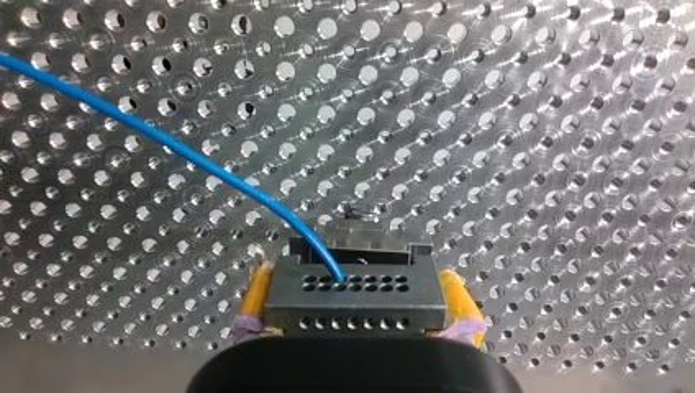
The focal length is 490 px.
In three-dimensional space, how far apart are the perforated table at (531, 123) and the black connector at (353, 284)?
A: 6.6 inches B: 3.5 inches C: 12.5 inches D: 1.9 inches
A
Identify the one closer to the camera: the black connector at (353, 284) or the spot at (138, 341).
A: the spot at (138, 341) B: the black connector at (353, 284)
B
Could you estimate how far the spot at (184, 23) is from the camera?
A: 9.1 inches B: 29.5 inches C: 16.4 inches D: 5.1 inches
A
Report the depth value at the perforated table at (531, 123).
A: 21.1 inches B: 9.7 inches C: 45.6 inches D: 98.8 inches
B
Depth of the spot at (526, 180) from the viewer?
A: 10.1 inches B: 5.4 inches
A
